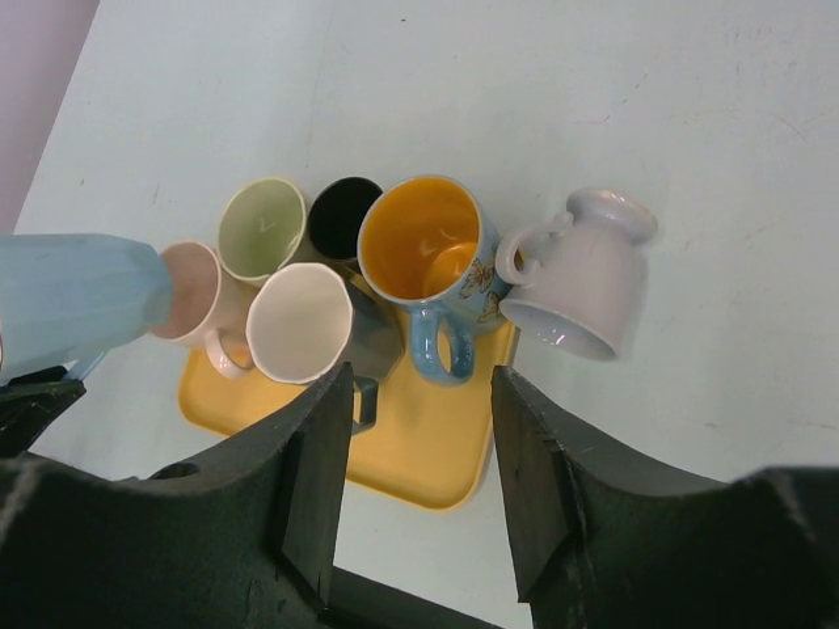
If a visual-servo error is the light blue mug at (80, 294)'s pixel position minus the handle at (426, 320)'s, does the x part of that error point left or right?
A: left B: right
A
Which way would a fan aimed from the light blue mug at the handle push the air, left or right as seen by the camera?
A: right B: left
A
